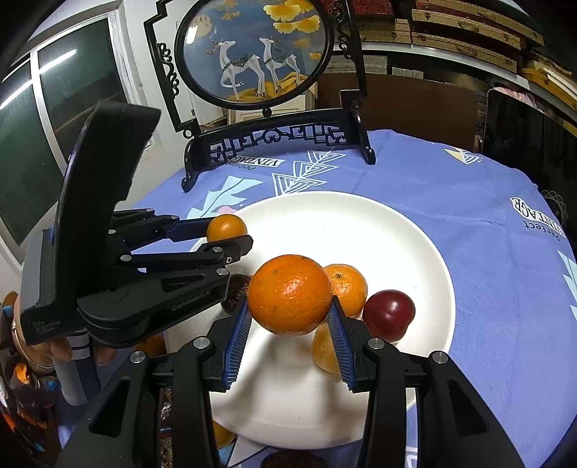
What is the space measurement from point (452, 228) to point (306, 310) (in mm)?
245

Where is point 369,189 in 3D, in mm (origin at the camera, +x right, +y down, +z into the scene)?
(119, -83, 311)

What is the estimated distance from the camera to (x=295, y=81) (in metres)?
0.33

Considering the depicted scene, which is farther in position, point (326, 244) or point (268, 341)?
point (326, 244)

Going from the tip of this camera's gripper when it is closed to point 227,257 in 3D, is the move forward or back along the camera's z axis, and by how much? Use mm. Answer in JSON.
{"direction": "forward", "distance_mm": 26}

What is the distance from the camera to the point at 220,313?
0.20 metres

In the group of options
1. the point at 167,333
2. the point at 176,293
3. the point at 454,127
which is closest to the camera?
the point at 176,293

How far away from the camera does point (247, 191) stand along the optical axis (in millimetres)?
359

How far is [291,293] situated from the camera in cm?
9.7

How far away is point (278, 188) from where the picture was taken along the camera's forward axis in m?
0.35

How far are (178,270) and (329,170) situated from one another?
32.2cm

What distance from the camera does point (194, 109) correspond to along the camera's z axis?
1135 mm

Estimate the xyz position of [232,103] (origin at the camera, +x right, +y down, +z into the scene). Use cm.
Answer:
(-11.2, -27.7, 36.0)

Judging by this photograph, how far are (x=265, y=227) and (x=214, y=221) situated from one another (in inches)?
3.35

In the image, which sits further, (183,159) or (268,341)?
(183,159)

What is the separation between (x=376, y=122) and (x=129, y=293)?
45.95 inches

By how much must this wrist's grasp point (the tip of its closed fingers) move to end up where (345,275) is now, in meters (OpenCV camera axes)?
(0.040, -0.014, 0.030)

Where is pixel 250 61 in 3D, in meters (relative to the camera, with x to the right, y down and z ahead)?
(-0.074, -0.343, 0.303)

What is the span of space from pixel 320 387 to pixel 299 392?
0.053ft

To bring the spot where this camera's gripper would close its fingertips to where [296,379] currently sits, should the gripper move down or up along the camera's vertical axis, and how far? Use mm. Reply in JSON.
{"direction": "down", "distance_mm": 65}

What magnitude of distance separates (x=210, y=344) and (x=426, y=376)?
80mm

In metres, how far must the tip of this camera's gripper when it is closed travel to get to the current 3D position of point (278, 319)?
0.03

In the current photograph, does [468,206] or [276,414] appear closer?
[276,414]

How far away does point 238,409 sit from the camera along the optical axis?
12.2 centimetres

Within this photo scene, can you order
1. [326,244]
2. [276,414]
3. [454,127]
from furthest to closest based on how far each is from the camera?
[454,127] > [326,244] > [276,414]

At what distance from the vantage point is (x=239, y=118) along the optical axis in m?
1.28

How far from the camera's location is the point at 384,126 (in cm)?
91.3
